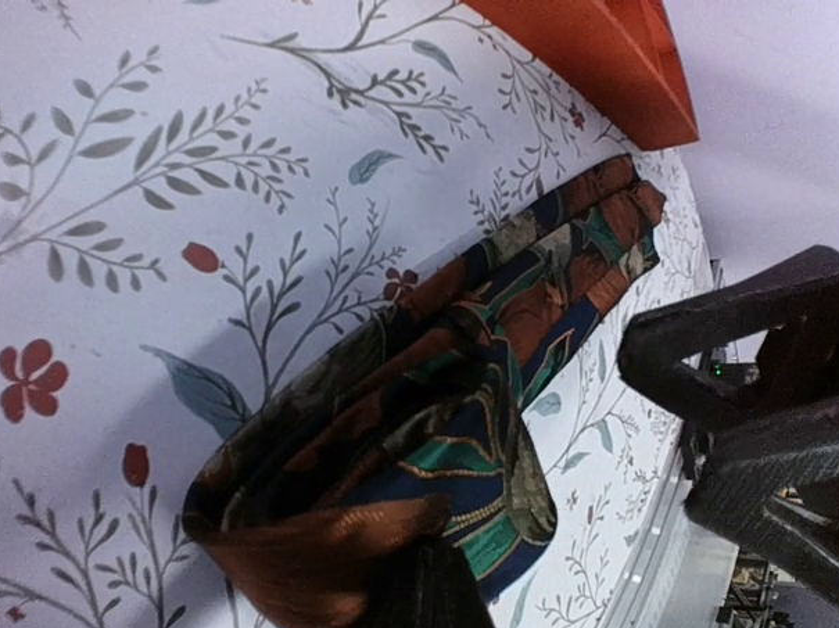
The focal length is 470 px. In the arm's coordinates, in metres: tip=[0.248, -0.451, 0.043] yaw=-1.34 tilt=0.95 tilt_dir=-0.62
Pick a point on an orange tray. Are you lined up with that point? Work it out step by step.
Orange tray: at (613, 49)
Spot straight below the gripper: (333, 526)
Gap right in the image ~ 0.131 m
Gap up in the image ~ 0.211 m
Image right, in the arm's axes = (cos(yaw), sin(yaw)) = (cos(-1.34), sin(-1.34)) = (0.229, -0.973)
Image up, in the arm's axes = (-sin(yaw), cos(yaw)) = (0.973, 0.229)
Move = gap right * image right + gap up * image up = 0.131 * (0.229, -0.973) + 0.211 * (0.973, 0.229) = (0.235, -0.079) m
New position = tip + move = (0.248, -0.451) + (0.235, -0.079) = (0.483, -0.530) m
Length of the move = sqrt(0.235**2 + (-0.079)**2) = 0.248 m
Lined up (within 0.02 m)? 0.248 >= 0.02, so no
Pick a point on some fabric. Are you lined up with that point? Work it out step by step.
Fabric: at (454, 345)
Spot straight below the gripper: (333, 526)
Gap right in the image ~ 0.033 m
Gap up in the image ~ 0.051 m
Image right, in the arm's axes = (cos(yaw), sin(yaw)) = (cos(-1.34), sin(-1.34)) = (0.229, -0.973)
Image up, in the arm's axes = (-sin(yaw), cos(yaw)) = (0.973, 0.229)
Move = gap right * image right + gap up * image up = 0.033 * (0.229, -0.973) + 0.051 * (0.973, 0.229) = (0.057, -0.020) m
New position = tip + move = (0.248, -0.451) + (0.057, -0.020) = (0.305, -0.471) m
Length of the move = sqrt(0.057**2 + (-0.020)**2) = 0.060 m
Lined up (within 0.02 m)? 0.060 >= 0.02, so no
